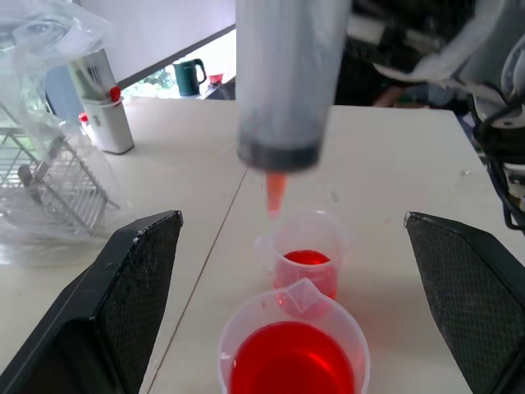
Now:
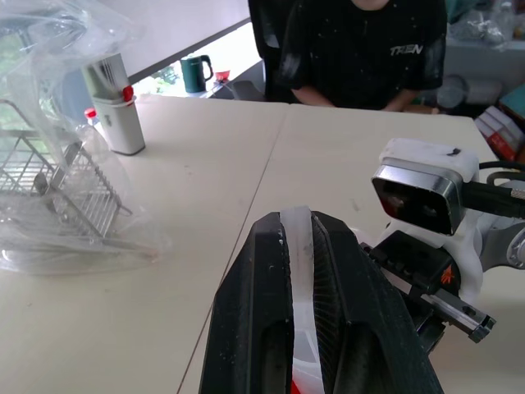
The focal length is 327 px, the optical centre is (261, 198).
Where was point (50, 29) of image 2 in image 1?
[31, 30]
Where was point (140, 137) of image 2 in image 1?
[129, 136]
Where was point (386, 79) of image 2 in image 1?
[373, 76]
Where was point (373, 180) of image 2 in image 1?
moved
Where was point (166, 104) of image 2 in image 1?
[155, 106]
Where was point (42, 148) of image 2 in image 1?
[28, 144]
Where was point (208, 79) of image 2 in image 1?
[202, 82]
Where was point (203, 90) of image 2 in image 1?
[197, 93]
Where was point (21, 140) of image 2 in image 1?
[9, 138]
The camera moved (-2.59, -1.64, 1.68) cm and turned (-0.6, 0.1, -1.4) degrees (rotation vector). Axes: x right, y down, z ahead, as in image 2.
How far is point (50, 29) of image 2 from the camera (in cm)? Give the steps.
In image 1: (31, 30)
Lens distortion: small
With the camera's turn undone = (31, 30) rotated by (0.6, -0.1, 1.4) degrees = (33, 20)
Parallax in x = 33 − 50 = -17 px
Pixels from centre = 33 − 261 = -228 px
Depth = (focal length × move right − pixels from centre × move ahead) ÷ parallax = (327 × (-2.59) − (-228) × 1.68) ÷ (-17) = (-846.93 − (-383.04)) ÷ (-17) = -463.89 ÷ (-17) = 27.3 cm
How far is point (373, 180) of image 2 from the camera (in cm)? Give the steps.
In image 1: it moved, so can't triangulate
Depth by eye ≈ 17.6 cm
